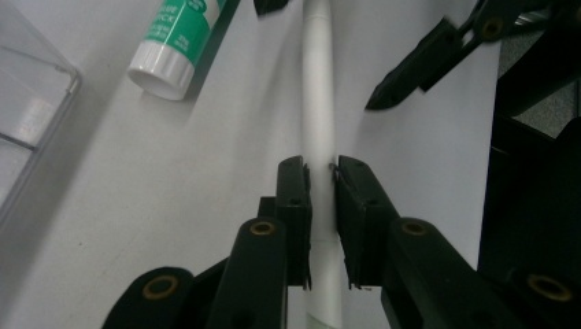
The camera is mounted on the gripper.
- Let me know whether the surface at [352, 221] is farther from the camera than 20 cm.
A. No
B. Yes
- A
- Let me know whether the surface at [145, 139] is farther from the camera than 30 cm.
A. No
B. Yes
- A
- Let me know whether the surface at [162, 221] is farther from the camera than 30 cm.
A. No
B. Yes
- A
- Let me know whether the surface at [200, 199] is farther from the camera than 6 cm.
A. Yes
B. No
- A
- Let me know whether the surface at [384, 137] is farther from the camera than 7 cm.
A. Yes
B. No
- A
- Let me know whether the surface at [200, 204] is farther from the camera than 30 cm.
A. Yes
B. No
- B
